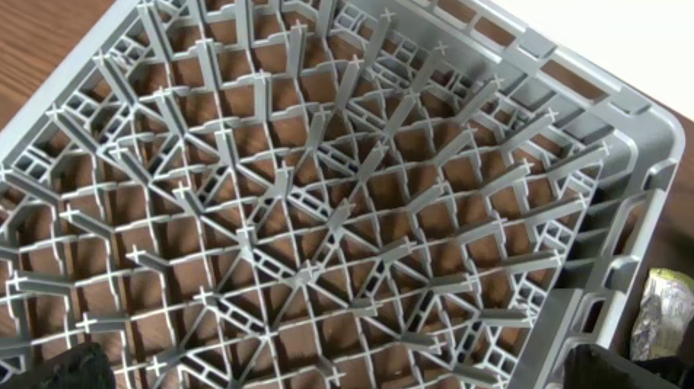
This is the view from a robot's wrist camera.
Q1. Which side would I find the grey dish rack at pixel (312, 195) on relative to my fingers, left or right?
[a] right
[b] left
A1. [b] left

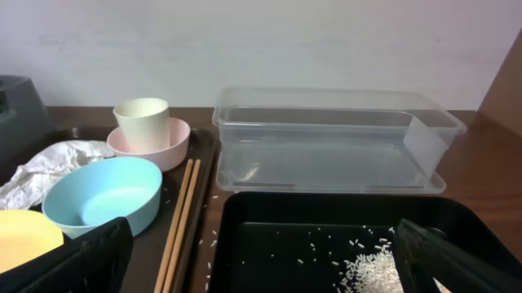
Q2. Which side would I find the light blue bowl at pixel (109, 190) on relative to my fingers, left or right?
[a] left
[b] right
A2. [a] left

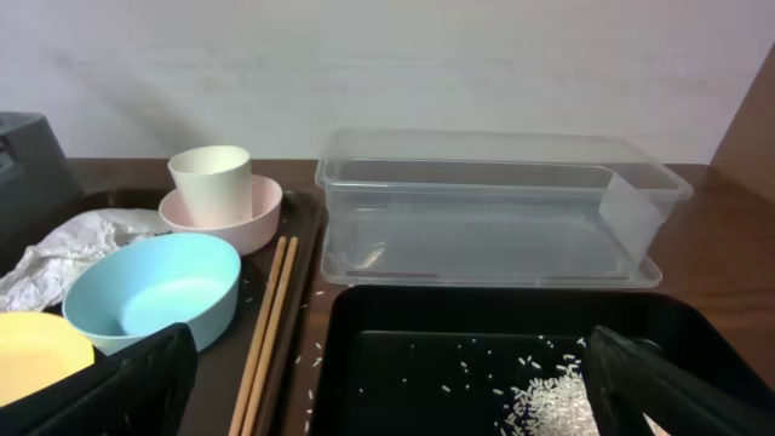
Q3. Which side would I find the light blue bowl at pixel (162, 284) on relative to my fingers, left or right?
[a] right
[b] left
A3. [b] left

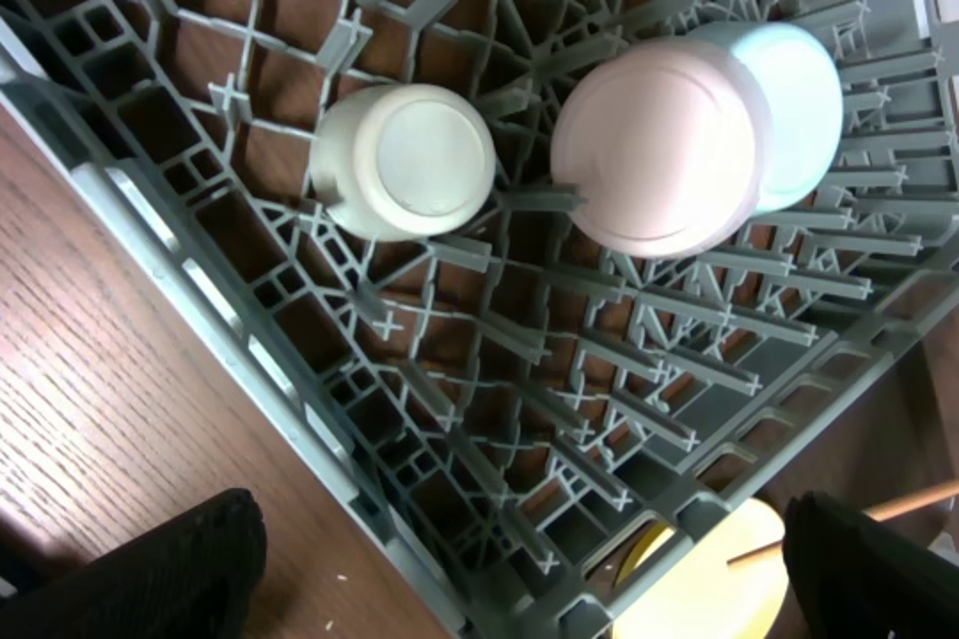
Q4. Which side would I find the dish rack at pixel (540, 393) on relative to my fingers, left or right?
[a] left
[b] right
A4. [b] right

